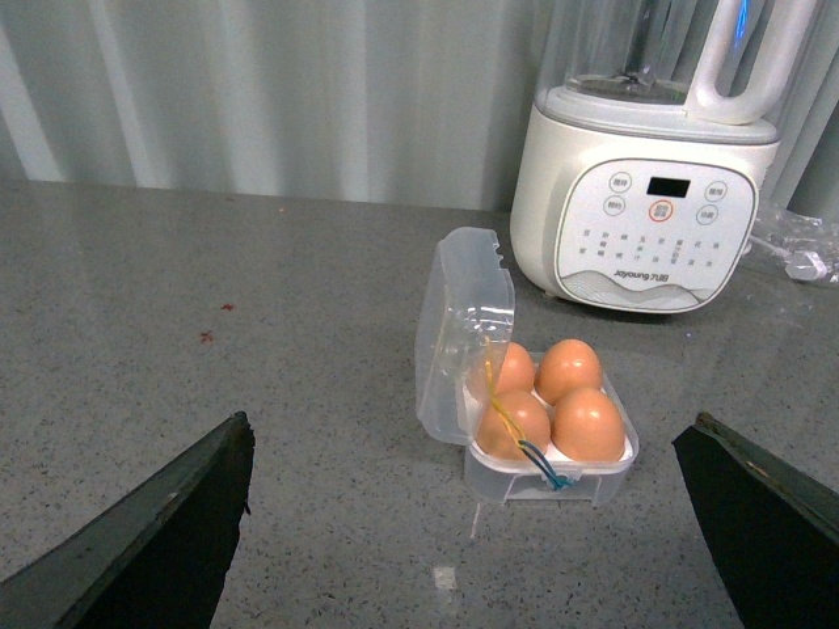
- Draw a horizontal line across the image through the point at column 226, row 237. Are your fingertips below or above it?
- Below
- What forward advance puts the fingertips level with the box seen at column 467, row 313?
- Approx. 13.8 centimeters
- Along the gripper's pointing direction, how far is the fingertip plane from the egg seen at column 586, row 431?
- Approx. 13.8 centimeters
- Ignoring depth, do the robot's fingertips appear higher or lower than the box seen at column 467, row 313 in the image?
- Lower
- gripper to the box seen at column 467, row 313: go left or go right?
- Right
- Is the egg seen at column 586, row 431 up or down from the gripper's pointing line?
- Down
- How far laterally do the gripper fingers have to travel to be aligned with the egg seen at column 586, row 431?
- Right by 8.2 centimeters
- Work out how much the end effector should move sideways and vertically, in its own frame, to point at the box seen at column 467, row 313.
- Right by 1.4 centimeters, down by 5.1 centimeters
